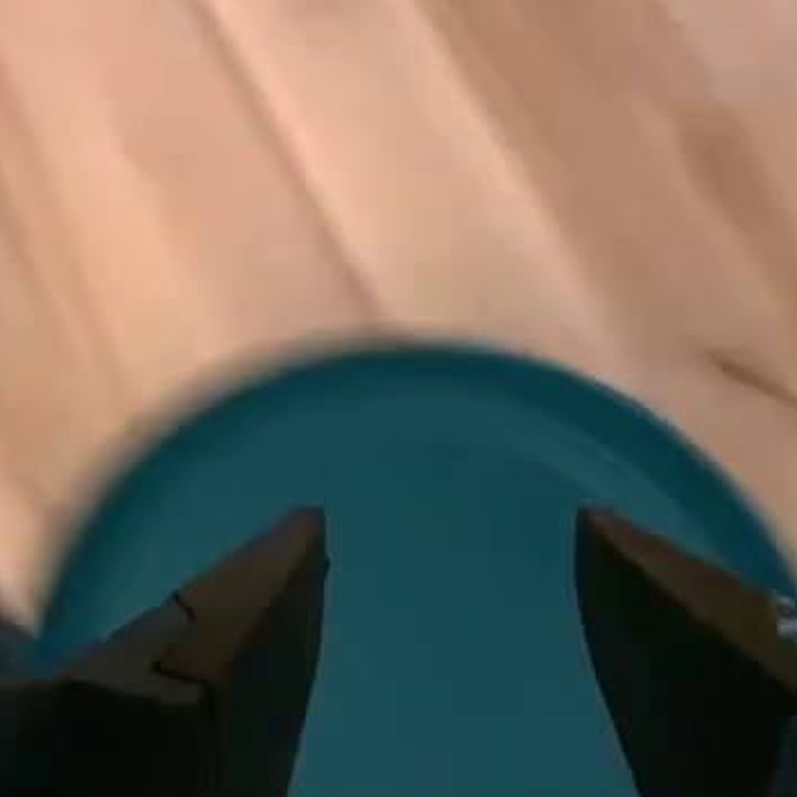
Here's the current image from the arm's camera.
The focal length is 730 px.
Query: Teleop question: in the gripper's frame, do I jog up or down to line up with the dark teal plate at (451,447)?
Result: down
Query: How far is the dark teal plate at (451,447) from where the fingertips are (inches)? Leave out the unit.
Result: 3.4
